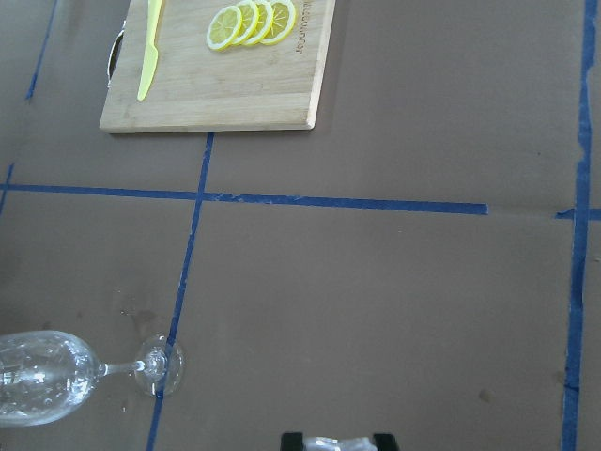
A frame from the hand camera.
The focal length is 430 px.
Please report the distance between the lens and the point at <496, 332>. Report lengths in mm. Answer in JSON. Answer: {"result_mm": 365}
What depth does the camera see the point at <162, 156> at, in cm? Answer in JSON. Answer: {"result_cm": 57.2}
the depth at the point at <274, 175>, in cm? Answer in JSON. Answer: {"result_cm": 49.2}
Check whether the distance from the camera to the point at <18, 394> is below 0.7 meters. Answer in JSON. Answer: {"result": true}
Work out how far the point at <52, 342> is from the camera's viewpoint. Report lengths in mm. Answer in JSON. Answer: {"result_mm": 370}
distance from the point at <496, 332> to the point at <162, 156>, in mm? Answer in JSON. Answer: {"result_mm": 442}
